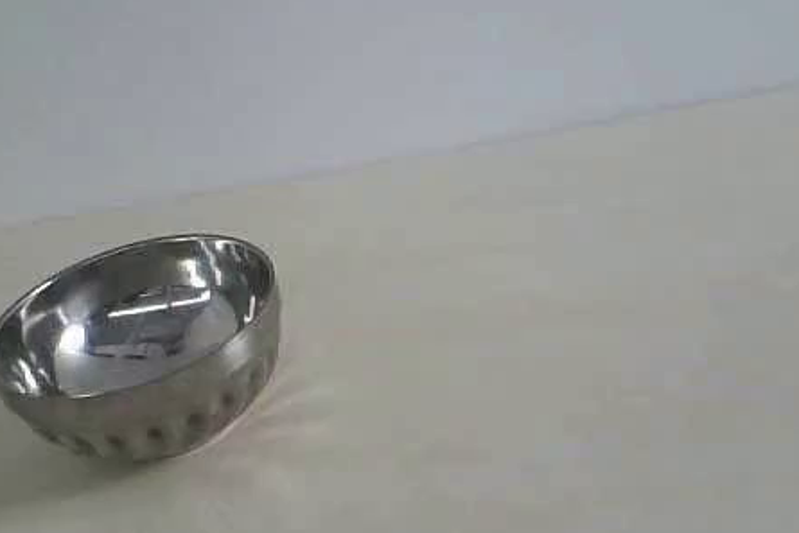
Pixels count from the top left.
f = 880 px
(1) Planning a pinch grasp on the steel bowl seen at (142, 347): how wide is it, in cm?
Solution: roughly 12.6 centimetres
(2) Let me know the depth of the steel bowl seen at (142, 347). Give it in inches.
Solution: roughly 18.2 inches
